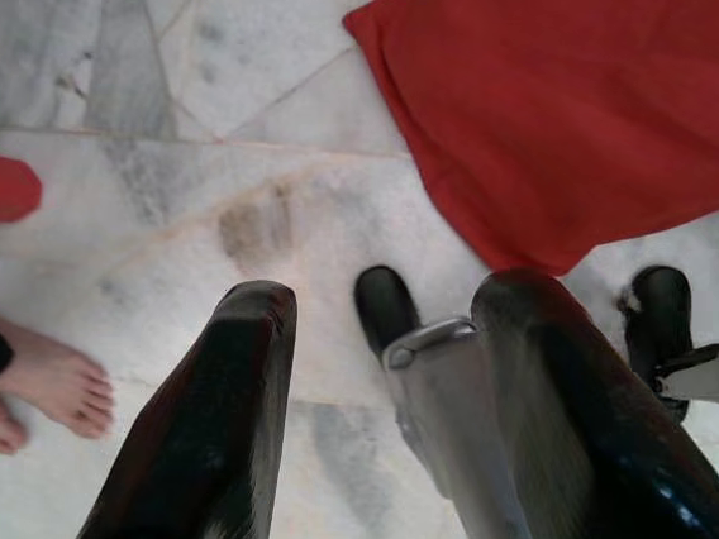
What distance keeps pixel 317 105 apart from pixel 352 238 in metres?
0.17

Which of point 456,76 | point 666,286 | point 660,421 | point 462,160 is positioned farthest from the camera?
point 666,286

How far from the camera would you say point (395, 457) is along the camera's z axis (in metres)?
0.66

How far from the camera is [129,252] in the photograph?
65.3 centimetres

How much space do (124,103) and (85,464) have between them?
1.561 ft

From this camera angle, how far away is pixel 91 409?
0.65 m

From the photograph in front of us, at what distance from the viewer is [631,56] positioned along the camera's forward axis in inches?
14.19

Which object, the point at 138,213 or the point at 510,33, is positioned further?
the point at 138,213

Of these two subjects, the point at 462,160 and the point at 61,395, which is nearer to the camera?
the point at 462,160

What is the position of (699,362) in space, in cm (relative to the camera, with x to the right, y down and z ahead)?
(32.9, 9.0, 50.0)

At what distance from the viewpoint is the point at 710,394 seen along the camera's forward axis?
1.586ft

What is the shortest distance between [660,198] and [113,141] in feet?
1.99

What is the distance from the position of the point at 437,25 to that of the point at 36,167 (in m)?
0.53

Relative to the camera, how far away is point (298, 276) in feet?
2.12

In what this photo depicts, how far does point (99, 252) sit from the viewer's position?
0.65m

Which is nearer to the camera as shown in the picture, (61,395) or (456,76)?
(456,76)

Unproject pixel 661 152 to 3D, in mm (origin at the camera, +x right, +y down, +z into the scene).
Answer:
(221, -86, 379)

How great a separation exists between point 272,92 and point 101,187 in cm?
25.1

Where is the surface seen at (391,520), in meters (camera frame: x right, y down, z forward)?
(0.041, 0.325, 0.664)

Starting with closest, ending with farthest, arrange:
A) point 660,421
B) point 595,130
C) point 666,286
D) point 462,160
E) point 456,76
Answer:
1. point 660,421
2. point 595,130
3. point 456,76
4. point 462,160
5. point 666,286

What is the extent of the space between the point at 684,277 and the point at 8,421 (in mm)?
857

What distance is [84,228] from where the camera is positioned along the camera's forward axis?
2.144ft

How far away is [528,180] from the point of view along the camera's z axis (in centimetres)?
47.9
